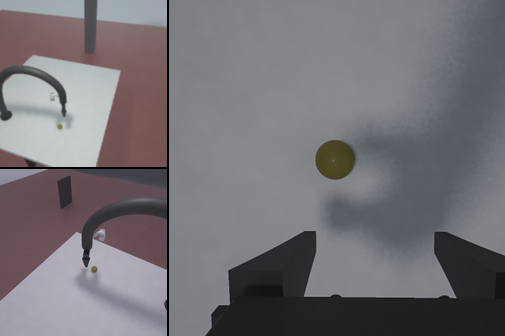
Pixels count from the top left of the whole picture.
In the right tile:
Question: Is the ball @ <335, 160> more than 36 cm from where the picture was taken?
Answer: No.

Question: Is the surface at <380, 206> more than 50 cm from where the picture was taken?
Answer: No.

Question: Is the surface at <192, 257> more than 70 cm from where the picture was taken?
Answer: No.

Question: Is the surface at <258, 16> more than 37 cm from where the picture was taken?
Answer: No.

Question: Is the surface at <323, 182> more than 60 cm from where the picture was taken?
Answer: No.

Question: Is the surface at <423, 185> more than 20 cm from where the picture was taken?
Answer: Yes.

